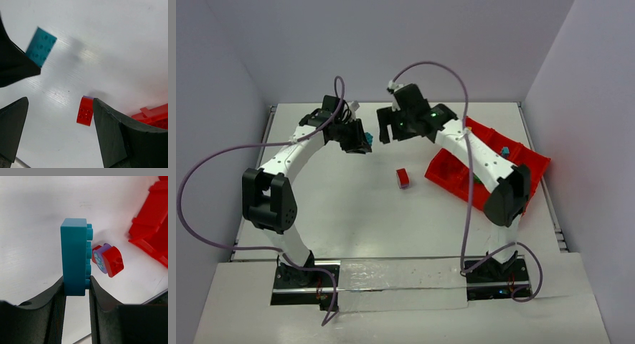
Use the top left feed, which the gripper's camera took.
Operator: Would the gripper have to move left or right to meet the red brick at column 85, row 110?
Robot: right
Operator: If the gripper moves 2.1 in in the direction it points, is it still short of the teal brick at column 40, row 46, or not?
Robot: yes
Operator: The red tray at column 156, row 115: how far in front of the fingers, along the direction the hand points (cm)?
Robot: 4.7 cm
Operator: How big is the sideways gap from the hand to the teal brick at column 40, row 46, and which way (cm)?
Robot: left by 3.1 cm
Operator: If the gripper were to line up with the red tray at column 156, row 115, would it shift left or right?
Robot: right
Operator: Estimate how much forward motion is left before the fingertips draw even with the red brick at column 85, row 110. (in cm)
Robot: 6.1 cm
